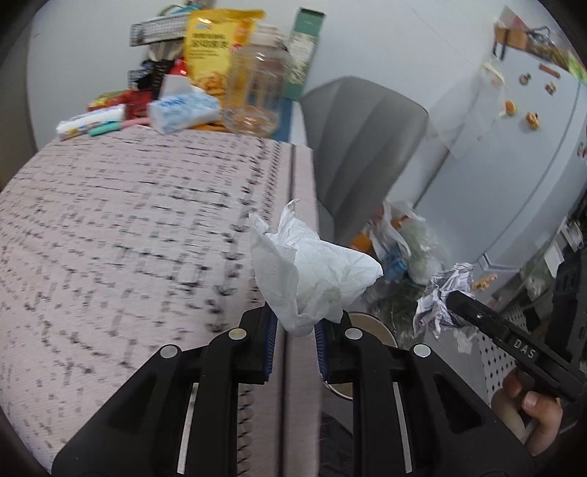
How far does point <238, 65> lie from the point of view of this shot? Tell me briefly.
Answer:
Somewhere near 0.311 m.
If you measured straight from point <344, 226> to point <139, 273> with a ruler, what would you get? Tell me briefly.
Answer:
Straight line: 0.569 m.
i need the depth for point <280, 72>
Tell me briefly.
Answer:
0.336 m from the camera.
